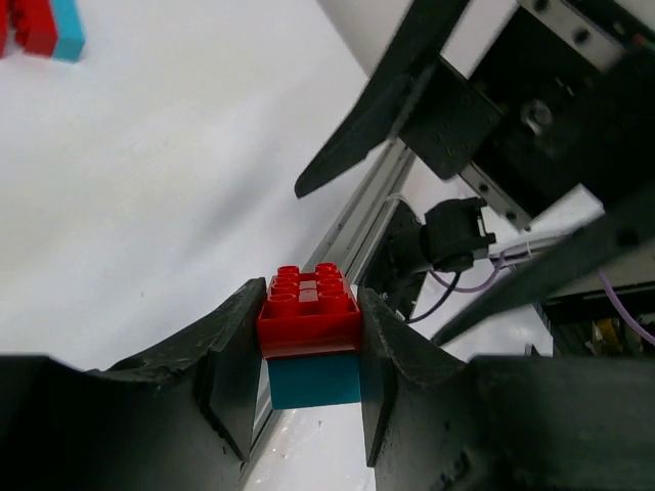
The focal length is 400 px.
Distance from camera to the point at (180, 98) minus distance to the point at (252, 309): what is it, in inches? Round it. Number only.
12
Distance of the point at (360, 122) relative to the point at (180, 98), in inches? Round it. Number only.
12
I want the depth gap: how far behind the point at (385, 402) is the point at (360, 122), in inches? Round it. Number only.
4
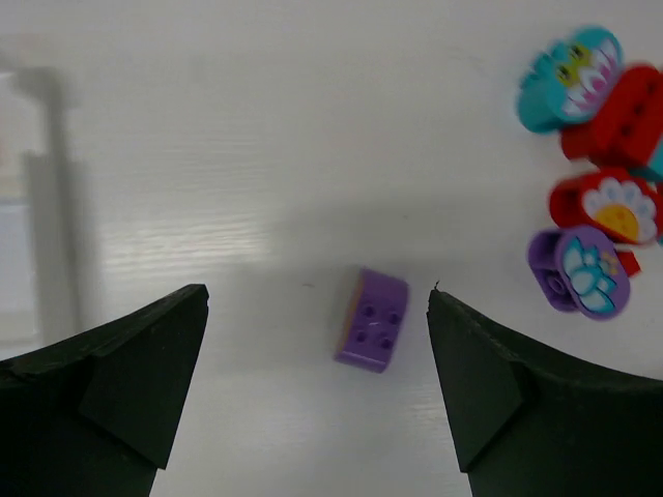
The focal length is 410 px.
Distance of the point at (353, 369) relative to the point at (53, 199), in inches? Round it. Number only.
8
I want the depth gap: how far behind the point at (63, 386) is the point at (364, 371), in inches? Round it. Number only.
8
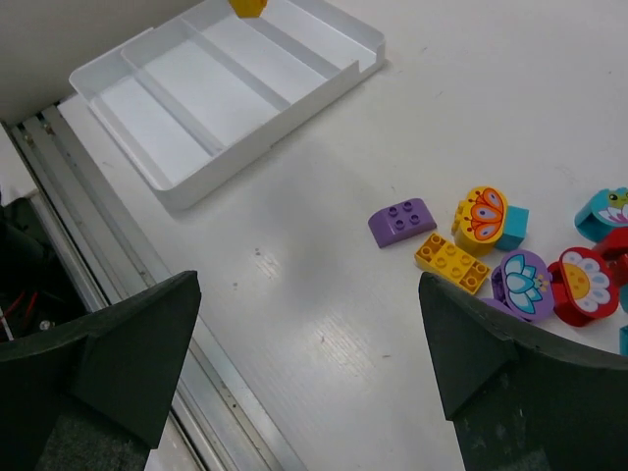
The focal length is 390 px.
Distance of the point at (547, 424) relative to the point at (418, 253), in inches? Round it. Number only.
12
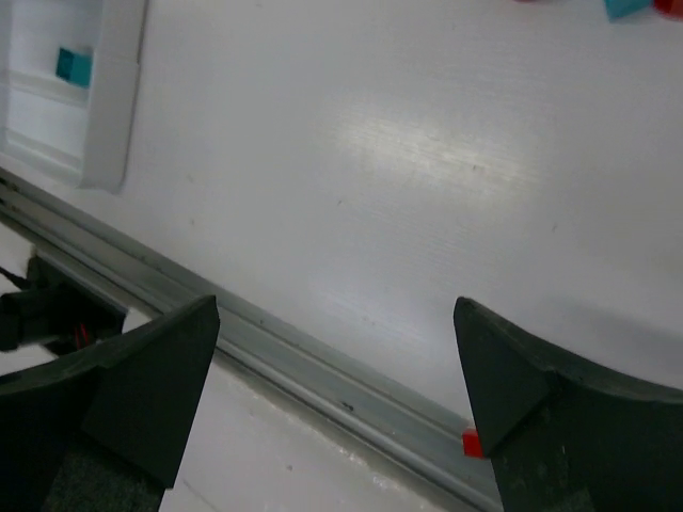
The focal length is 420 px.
Distance of the point at (46, 76) relative to the point at (88, 297), in inches? Round it. Number only.
11
